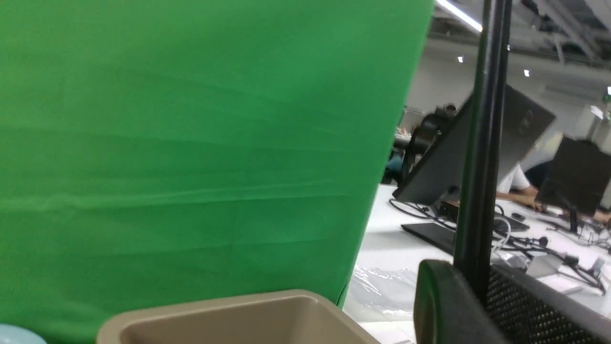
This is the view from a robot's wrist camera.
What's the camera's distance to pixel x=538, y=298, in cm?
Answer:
about 9.3 cm
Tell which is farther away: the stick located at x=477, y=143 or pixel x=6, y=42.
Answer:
pixel x=6, y=42
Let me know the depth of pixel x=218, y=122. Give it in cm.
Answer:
about 29.2 cm
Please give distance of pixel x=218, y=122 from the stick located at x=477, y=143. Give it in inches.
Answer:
about 8.5 in
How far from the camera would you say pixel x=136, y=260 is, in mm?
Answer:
about 306 mm
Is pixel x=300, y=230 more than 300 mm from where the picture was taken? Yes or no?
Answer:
yes
